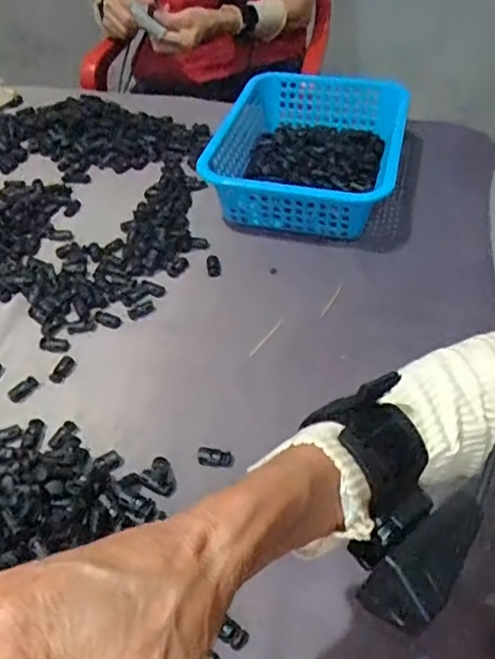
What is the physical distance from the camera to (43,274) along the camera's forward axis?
2.126 feet

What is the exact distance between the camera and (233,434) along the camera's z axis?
1.678 ft

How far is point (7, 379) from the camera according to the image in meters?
0.553

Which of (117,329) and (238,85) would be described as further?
(238,85)

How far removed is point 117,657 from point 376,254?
0.606 meters

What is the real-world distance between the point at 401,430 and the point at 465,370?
0.207 ft

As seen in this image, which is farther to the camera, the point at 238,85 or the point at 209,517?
the point at 238,85

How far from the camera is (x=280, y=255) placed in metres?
0.686

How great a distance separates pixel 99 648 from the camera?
16.7 centimetres

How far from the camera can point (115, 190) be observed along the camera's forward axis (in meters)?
0.775

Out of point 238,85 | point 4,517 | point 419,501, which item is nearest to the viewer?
point 419,501

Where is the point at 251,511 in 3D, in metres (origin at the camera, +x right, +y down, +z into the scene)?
(0.001, 0.066, 0.212)

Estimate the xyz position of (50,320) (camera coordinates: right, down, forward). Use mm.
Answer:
(-201, -9, 606)

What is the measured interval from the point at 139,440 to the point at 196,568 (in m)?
0.319

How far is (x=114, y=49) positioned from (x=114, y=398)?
886 mm

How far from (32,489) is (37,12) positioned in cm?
128.4

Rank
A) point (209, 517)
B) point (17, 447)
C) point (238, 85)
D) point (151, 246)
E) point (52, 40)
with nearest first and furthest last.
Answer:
point (209, 517) → point (17, 447) → point (151, 246) → point (238, 85) → point (52, 40)

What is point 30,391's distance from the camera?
0.543m

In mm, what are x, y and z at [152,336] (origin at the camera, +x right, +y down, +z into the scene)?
(-97, 8, 602)

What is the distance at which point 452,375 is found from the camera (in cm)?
29.9

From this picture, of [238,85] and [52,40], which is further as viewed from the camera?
[52,40]

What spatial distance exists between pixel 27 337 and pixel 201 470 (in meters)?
0.237

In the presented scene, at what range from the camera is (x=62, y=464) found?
0.463 m
